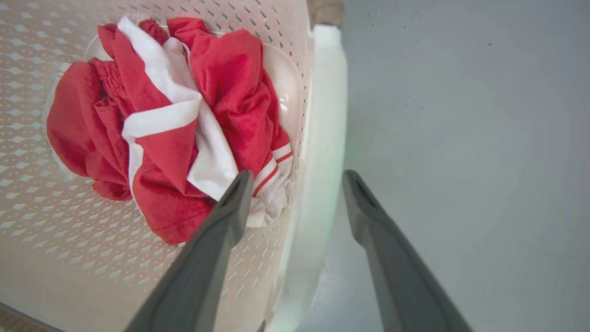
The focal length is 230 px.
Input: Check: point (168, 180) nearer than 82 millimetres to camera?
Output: No
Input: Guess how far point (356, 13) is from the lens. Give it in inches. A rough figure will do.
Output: Point (356, 13) sits about 8 inches away.
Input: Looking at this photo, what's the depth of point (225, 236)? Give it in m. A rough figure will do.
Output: I'd say 0.08 metres.
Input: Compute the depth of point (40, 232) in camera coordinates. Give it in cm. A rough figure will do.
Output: The depth is 19 centimetres.
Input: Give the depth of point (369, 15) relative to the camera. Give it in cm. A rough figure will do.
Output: 21 centimetres.
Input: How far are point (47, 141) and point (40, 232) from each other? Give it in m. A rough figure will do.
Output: Close to 0.10 metres.
